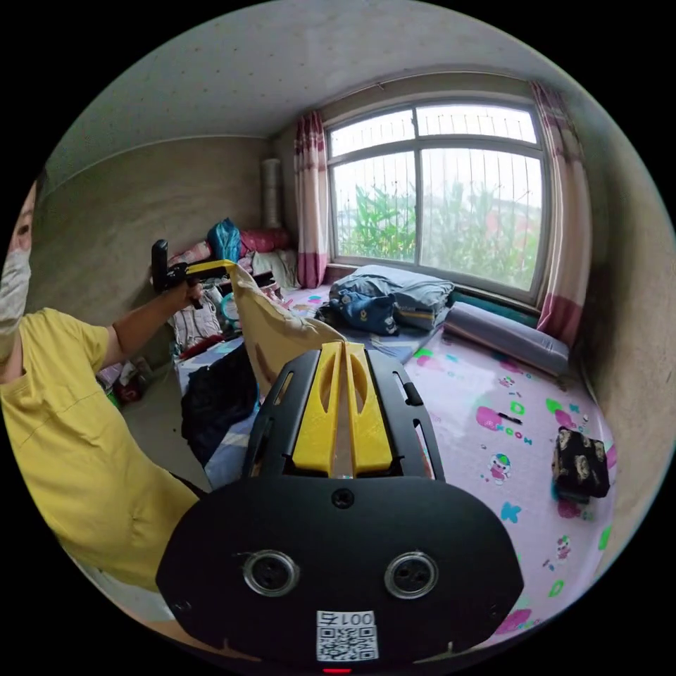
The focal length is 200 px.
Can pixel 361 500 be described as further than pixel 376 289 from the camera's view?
No

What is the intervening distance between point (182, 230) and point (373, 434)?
3.014m

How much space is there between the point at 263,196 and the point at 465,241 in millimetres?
2591

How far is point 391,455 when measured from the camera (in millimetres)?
61

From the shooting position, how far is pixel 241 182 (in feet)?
6.583

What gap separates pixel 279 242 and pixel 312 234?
527 millimetres

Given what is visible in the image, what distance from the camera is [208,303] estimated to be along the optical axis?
1.442 m

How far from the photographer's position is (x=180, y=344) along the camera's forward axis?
1.268 meters

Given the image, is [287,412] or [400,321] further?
[400,321]

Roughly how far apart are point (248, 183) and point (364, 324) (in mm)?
2740

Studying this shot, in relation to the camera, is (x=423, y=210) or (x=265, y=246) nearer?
(x=423, y=210)

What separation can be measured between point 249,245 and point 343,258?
45.69 inches

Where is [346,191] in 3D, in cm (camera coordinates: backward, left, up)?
(-193.2, -7.2, 180.9)

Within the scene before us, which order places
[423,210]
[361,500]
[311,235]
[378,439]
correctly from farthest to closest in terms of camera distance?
[311,235] → [423,210] → [378,439] → [361,500]

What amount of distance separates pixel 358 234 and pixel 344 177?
75.2cm

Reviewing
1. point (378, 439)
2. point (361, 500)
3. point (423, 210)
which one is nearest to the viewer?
point (361, 500)

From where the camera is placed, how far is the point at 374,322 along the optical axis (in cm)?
120.3

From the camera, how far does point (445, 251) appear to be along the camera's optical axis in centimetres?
155.9

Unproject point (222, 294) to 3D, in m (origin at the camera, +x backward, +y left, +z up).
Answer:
(-1.501, 1.010, 0.438)

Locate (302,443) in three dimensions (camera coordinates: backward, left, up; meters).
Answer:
(-0.066, 0.013, -0.035)

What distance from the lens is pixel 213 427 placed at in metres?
0.686

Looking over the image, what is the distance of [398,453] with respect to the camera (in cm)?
6.1

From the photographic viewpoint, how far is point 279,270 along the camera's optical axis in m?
2.266
